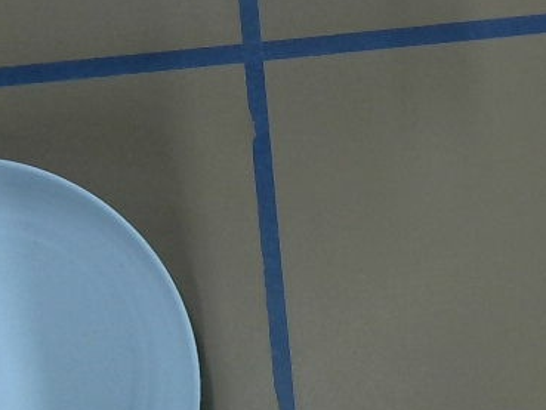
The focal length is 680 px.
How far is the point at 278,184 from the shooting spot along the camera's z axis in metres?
0.360

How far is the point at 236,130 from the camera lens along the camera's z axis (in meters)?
0.359

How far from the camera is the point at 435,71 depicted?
1.158 feet

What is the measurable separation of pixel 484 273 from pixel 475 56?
0.114 m

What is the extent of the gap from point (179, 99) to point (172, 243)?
76mm

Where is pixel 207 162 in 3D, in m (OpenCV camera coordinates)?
(-0.034, -0.023, 0.361)

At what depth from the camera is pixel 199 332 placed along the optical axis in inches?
14.57

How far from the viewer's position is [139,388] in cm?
36.6

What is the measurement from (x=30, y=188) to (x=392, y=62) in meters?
0.197

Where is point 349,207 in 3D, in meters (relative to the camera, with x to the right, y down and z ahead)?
(0.041, 0.002, 0.360)

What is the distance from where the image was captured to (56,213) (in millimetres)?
356

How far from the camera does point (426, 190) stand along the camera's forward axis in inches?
14.07

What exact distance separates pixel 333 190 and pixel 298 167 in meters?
0.022

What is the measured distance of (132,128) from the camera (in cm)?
36.2

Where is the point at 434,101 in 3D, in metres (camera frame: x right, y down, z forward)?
(0.084, -0.054, 0.354)

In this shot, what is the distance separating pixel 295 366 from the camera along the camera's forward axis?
0.368 meters

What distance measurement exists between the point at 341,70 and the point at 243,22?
57 mm

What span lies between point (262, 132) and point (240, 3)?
0.223 feet
